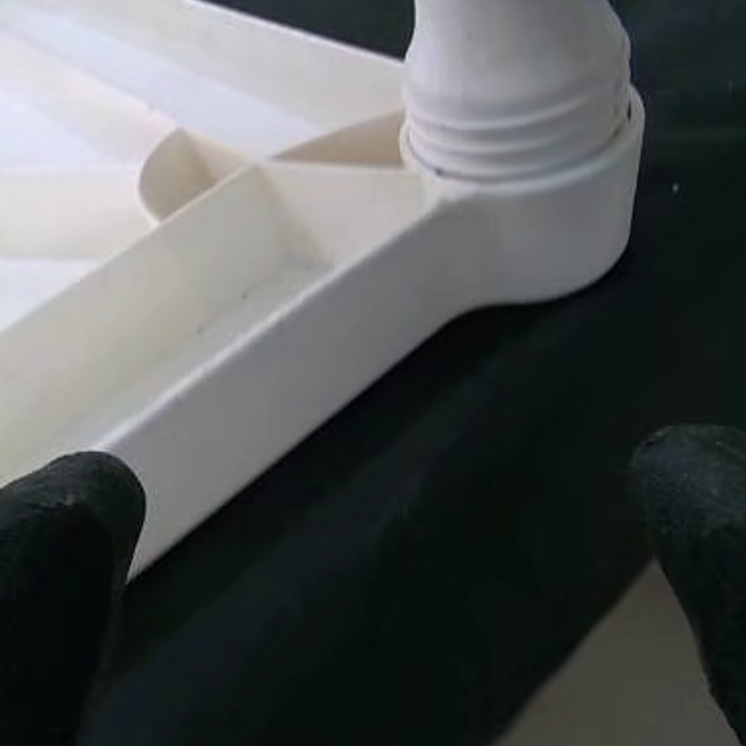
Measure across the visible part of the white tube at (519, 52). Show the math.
Actual size ≈ 3.8 cm
Edge pixels: (406, 79), (621, 29)
Size in the image = √((621 − 406)² + (79 − 29)²) = 221 px
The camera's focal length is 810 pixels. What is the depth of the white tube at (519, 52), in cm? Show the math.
Depth = focal length × actual size / size in the image = 810 × 3.8 / 221 = 13.9 cm
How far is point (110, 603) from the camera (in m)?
0.085
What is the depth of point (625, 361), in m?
0.164
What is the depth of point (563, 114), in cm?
13.8
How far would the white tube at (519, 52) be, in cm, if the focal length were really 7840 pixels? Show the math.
Depth = focal length × actual size / size in the image = 7840 × 3.8 / 221 = 134.8 cm
